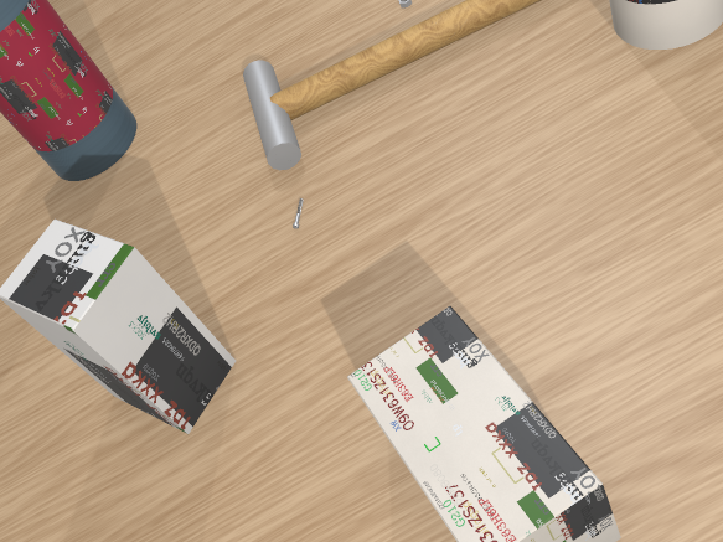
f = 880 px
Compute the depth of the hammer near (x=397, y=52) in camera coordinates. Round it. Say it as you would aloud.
sixty-eight centimetres
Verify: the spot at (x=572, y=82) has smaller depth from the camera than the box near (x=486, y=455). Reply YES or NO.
NO
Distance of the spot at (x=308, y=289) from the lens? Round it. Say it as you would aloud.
sixty centimetres
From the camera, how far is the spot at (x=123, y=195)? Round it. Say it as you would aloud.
seventy-three centimetres
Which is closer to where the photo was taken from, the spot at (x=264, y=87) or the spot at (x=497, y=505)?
the spot at (x=497, y=505)
